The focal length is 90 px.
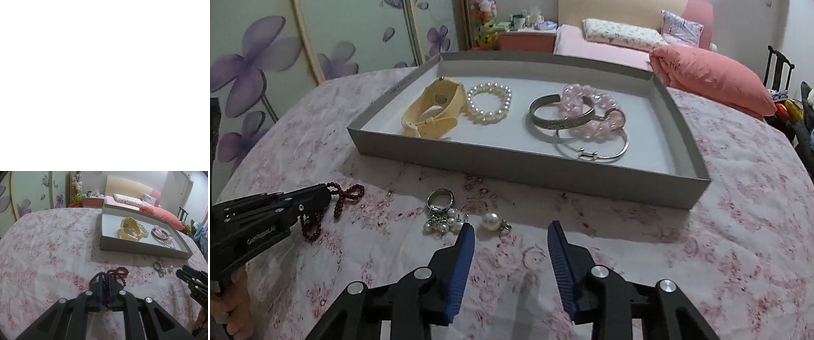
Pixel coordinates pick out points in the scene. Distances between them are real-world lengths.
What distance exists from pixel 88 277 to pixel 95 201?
1.835 metres

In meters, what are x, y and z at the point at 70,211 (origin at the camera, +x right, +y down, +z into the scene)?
(-0.133, -0.172, 0.284)

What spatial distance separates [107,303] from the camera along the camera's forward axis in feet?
0.340

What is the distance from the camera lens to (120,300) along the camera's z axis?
0.068m

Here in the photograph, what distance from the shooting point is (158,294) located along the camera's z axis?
12.1 centimetres

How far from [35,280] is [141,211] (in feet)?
5.242

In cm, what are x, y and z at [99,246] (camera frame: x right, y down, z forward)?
(-1.0, -1.9, 17.8)

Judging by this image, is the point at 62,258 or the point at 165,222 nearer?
the point at 62,258

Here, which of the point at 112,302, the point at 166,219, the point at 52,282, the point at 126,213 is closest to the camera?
the point at 112,302

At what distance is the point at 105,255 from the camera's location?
16.5cm

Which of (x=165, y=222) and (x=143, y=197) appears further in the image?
(x=143, y=197)

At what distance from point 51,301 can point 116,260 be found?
134 millimetres

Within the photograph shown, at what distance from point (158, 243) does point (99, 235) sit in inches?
7.12

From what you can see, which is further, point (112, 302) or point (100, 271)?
point (100, 271)

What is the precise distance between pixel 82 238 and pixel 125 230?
12.1 centimetres

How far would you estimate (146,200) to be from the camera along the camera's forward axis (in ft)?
5.221

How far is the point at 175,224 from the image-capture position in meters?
0.911

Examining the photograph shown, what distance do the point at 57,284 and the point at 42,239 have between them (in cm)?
13.2

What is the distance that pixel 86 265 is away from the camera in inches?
5.70

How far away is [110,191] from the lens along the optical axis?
1570 mm

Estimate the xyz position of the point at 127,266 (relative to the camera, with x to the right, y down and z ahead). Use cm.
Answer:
(4.4, 2.1, 15.4)

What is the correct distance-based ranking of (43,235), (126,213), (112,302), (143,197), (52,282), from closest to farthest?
(112,302), (52,282), (43,235), (126,213), (143,197)

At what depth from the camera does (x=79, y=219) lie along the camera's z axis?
0.242 meters
